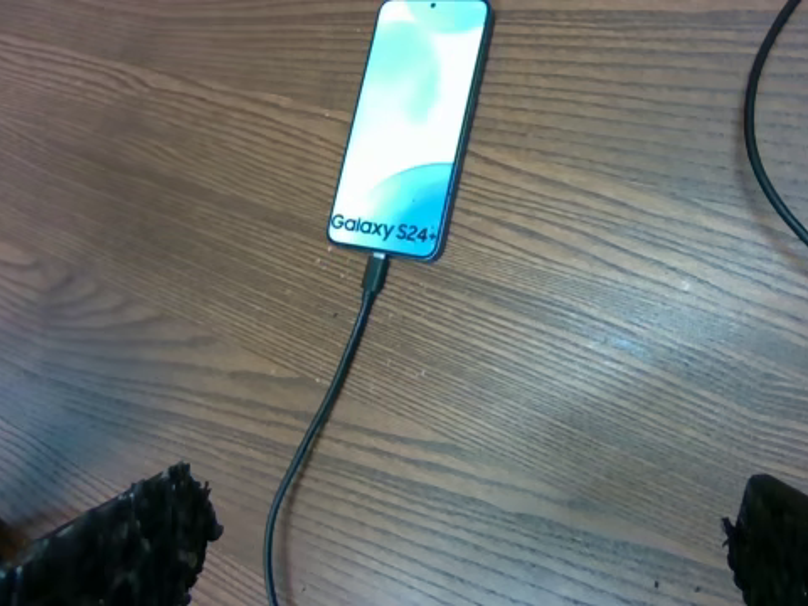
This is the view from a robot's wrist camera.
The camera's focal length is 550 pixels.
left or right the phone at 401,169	Left
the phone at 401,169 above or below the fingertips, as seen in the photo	Above
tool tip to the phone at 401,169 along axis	25.1cm
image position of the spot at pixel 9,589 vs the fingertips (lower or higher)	Lower
